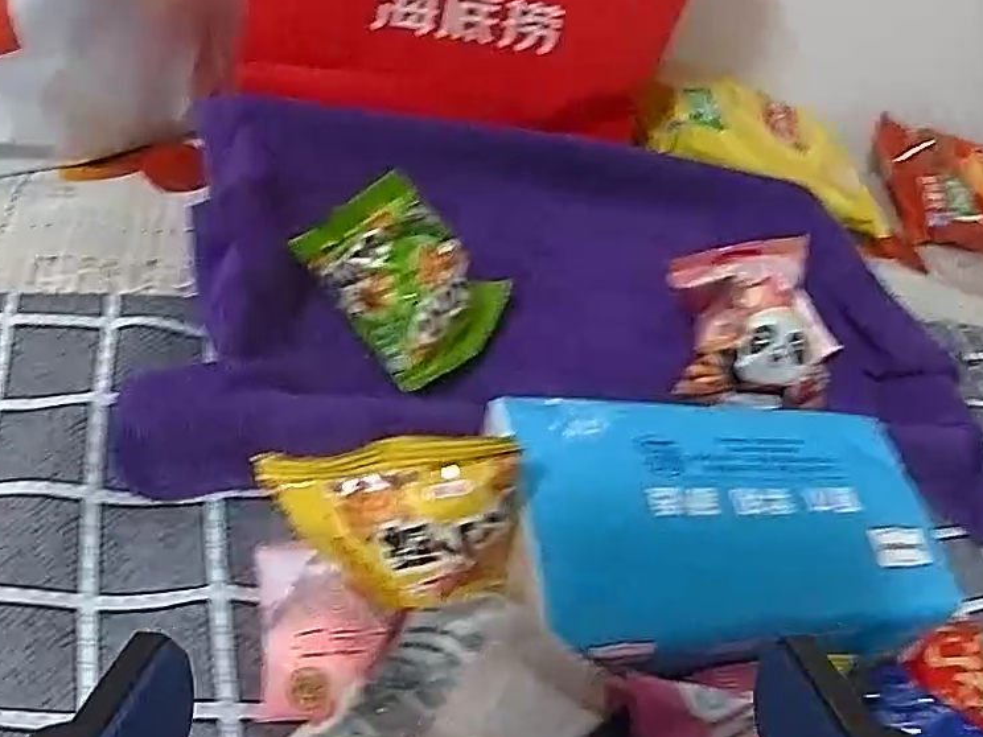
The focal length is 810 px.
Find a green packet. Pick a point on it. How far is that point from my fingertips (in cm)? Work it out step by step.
Where the fingertips would meet: pixel (473, 638), depth ≈ 13.1 cm
Green packet: pixel (400, 283), depth ≈ 29.7 cm
Forward = object depth - fingertip depth = 29.7 - 13.1 = 16.6 cm
Right of the fingertips ≈ -2.7 cm
Down from the fingertips ≈ -8.8 cm
Distance = √(forward² + right² + down²) = √(16.6² + (-2.7)² + (-8.8)²) = 19.0 cm
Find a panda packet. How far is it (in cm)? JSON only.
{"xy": [751, 326], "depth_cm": 31.8}
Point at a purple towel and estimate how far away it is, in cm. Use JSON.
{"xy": [582, 196], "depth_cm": 42.4}
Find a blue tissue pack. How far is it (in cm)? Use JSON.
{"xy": [718, 528], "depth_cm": 22.6}
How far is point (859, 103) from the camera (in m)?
0.576
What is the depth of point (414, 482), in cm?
20.4
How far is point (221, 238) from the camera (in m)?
0.293
